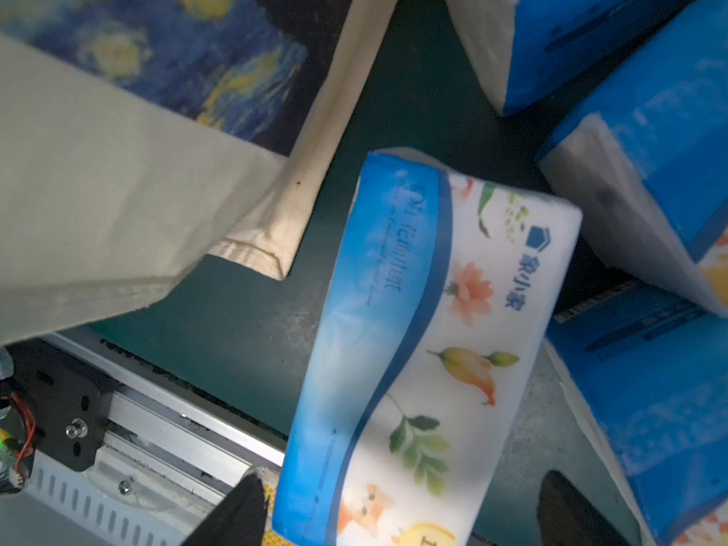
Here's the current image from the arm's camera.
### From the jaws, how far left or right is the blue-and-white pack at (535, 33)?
Probably 4 cm right.

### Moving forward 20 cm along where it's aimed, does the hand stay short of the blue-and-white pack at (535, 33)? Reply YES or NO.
NO.

